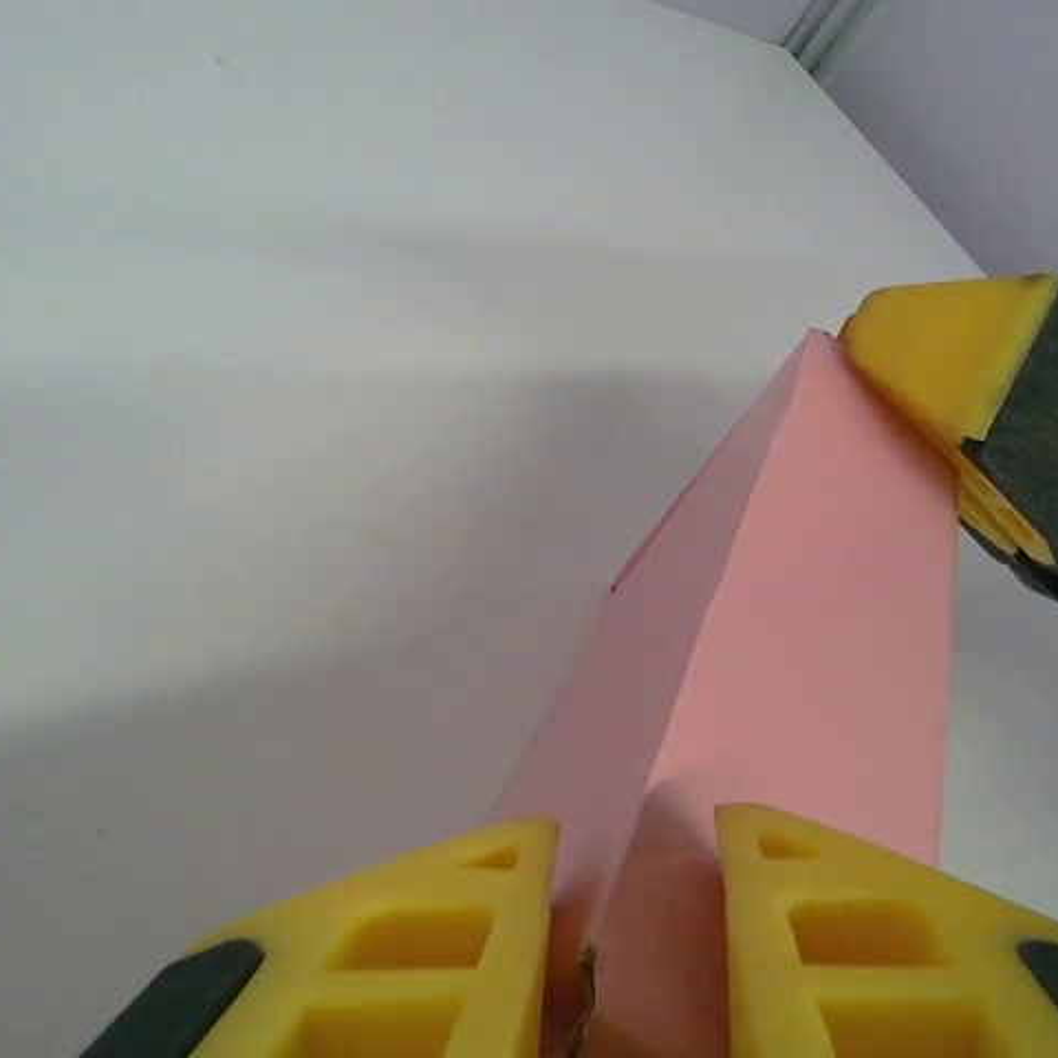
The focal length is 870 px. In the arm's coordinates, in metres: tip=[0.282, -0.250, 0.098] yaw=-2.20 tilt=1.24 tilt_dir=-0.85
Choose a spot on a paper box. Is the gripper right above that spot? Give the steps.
Paper box: pixel (821, 596)
Going straight down, the gripper lands at: (654, 849)
Offset right in the image ≈ 0.029 m
Offset up in the image ≈ 0.045 m
Image right, in the arm's axes = (cos(yaw), sin(yaw)) = (cos(-2.20), sin(-2.20)) = (-0.589, -0.808)
Image up, in the arm's axes = (-sin(yaw), cos(yaw)) = (0.808, -0.589)
Move = offset right × image right + offset up × image up = 0.029 × (-0.589, -0.808) + 0.045 × (0.808, -0.589) = (0.019, -0.050) m
Goal = tip + move = (0.282, -0.250) + (0.019, -0.050) = (0.301, -0.300) m
Length of the move = √(0.019² + (-0.050)²) = 0.053 m
Lined up (within 0.02 m)? 0.053 ≥ 0.02, so no
